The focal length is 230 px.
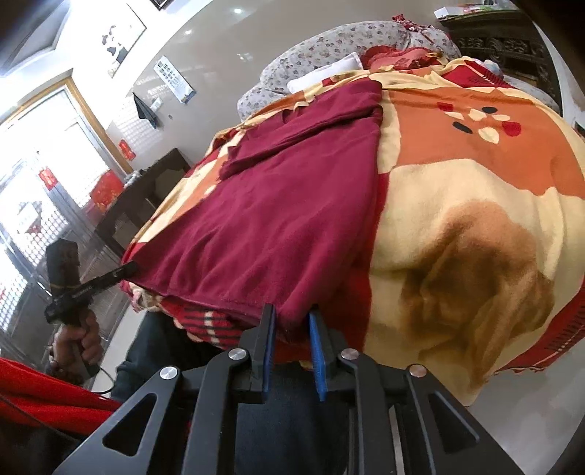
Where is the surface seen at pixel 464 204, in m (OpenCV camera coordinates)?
(0.116, -0.031, 0.112)

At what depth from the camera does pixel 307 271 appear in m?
0.127

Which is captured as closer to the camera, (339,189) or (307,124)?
(339,189)

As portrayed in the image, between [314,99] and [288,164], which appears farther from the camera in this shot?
[314,99]

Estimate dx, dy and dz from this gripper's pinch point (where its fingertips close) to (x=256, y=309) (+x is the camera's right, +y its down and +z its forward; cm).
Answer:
(-2.1, 0.0, 1.0)

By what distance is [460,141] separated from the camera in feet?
0.508

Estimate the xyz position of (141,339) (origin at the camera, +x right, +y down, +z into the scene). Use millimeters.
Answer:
(-247, 148, 297)

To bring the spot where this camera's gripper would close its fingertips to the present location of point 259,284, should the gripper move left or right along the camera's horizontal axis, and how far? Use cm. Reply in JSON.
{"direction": "left", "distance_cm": 2.1}

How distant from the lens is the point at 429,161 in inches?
6.19

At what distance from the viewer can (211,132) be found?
5.296 feet

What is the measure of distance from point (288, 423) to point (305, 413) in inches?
0.64

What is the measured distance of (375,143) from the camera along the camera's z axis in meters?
0.223

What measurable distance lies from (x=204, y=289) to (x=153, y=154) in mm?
2456

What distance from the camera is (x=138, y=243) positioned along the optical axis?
498mm

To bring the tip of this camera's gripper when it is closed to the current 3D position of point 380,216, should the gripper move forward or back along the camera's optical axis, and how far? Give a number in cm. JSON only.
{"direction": "forward", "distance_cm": 2.5}

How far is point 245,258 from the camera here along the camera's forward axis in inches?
7.44

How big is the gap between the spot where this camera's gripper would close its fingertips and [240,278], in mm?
56

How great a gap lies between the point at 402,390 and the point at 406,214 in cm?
12.1

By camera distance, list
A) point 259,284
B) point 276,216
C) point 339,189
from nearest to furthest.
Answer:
point 259,284 < point 339,189 < point 276,216

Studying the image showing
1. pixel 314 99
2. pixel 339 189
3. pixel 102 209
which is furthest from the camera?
pixel 102 209

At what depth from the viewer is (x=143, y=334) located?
304mm

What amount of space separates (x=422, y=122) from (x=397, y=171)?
0.137 m

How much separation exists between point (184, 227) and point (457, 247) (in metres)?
0.357

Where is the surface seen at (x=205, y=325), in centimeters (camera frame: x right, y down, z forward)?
(-7.0, 6.2, 17.4)

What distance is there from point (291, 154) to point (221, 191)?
155 mm

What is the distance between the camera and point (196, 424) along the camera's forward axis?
0.041m

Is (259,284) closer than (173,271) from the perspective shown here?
Yes
